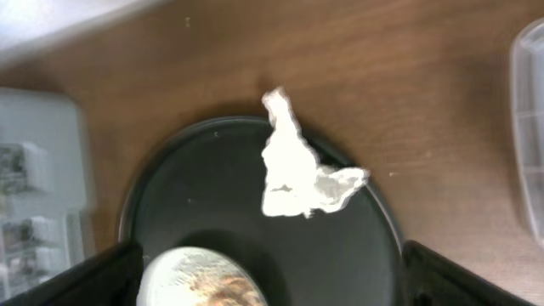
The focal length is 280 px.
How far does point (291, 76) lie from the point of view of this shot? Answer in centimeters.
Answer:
30.5 centimeters.
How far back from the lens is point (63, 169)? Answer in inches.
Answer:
15.3 inches.
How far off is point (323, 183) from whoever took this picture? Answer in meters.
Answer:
0.275 meters.
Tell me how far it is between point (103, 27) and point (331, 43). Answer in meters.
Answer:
0.335 meters.
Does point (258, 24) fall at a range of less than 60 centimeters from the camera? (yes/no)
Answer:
Yes.
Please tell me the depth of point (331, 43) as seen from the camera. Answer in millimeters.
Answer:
289 millimeters.
